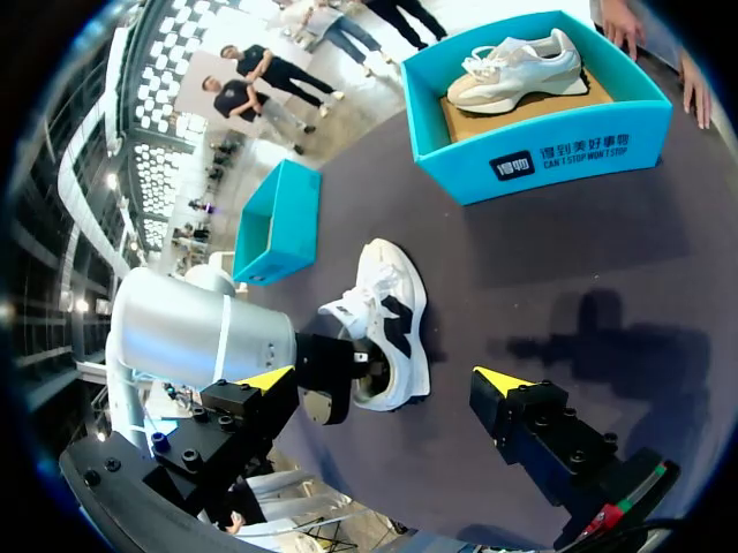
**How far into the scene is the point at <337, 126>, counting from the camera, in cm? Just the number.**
225.4

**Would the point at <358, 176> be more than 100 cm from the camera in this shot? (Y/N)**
N

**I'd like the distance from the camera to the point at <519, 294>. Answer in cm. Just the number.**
30.2

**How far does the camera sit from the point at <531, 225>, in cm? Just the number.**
29.8

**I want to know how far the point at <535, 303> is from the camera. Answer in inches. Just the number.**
11.2

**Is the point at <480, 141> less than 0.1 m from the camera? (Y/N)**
N

